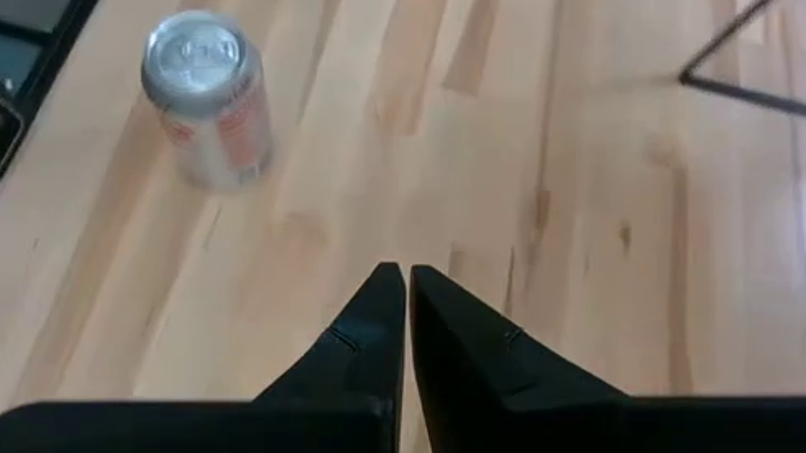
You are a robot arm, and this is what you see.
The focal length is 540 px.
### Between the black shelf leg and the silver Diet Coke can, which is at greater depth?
black shelf leg

